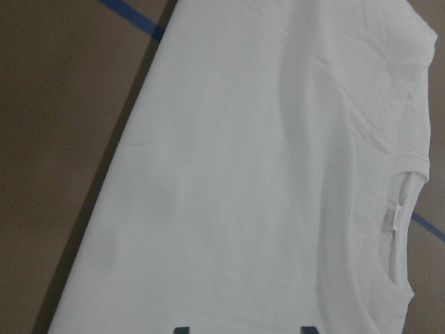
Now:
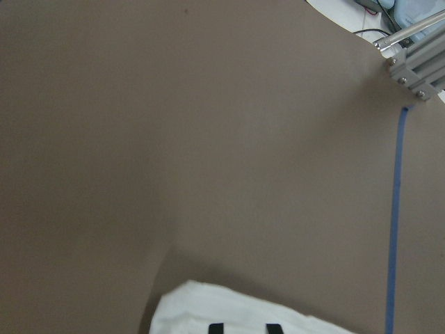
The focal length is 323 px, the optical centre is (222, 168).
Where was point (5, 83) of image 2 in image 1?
out of view
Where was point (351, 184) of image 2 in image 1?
out of view
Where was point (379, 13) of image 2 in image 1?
out of view
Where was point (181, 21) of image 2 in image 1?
out of view
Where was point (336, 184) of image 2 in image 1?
out of view
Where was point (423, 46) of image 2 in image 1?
out of view
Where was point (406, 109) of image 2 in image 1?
out of view
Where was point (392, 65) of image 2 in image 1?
out of view
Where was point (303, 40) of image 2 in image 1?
out of view
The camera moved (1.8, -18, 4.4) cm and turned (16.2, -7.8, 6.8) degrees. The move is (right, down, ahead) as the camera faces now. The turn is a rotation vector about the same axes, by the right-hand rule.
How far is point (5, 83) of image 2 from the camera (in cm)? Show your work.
Match in image 1: out of view, so can't triangulate
Estimated depth ~ 21.8 cm
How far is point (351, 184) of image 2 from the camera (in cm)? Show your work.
Match in image 1: out of view, so can't triangulate
Estimated depth ~ 32.5 cm
